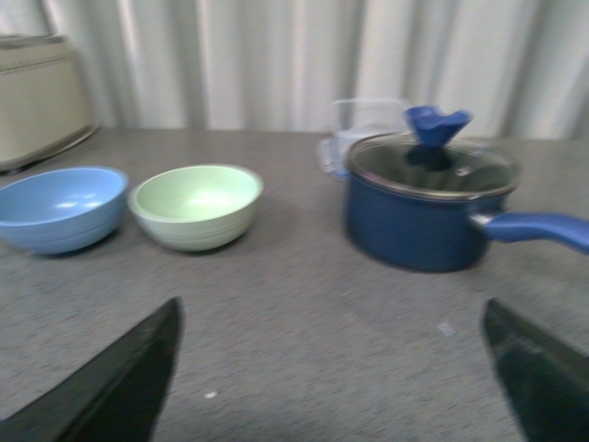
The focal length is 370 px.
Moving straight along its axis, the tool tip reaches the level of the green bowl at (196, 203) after three hundred twenty-six millimetres.
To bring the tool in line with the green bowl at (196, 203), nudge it left.
